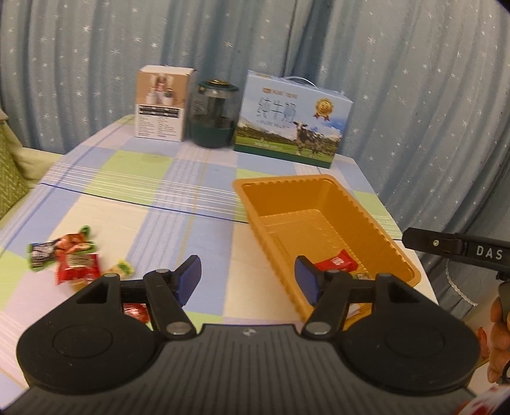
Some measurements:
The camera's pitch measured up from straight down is 52 deg.
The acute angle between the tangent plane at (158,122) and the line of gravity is 3 deg.
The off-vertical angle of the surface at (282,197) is 14 deg.
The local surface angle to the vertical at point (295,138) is 3 deg.
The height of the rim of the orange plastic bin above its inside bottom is 0.07 m.
